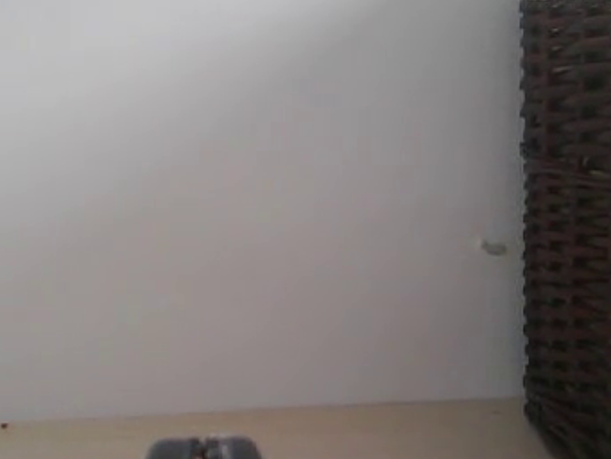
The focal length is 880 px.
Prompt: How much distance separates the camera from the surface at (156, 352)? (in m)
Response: 0.66 metres

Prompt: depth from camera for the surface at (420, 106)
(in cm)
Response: 63 centimetres

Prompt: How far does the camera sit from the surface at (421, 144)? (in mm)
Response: 638 millimetres

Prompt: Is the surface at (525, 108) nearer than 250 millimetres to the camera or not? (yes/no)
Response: no

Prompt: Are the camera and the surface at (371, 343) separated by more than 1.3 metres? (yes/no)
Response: no

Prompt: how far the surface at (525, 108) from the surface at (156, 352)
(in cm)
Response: 31 centimetres

